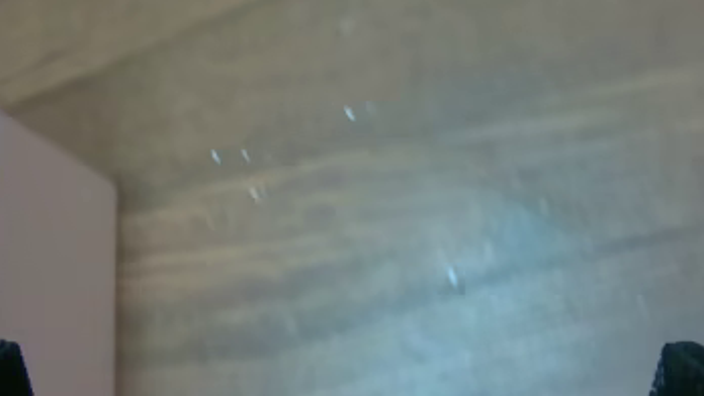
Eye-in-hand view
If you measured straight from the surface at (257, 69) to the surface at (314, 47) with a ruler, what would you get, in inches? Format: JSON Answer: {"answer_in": 1.4}
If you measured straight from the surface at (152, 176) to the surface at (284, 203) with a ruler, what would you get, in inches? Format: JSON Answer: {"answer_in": 3.1}
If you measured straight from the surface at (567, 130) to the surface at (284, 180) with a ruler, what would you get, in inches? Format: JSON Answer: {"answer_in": 5.5}
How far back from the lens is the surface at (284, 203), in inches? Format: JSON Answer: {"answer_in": 13.1}
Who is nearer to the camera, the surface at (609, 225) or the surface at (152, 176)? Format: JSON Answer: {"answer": "surface at (609, 225)"}
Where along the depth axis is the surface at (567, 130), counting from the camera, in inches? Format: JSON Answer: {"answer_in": 12.2}
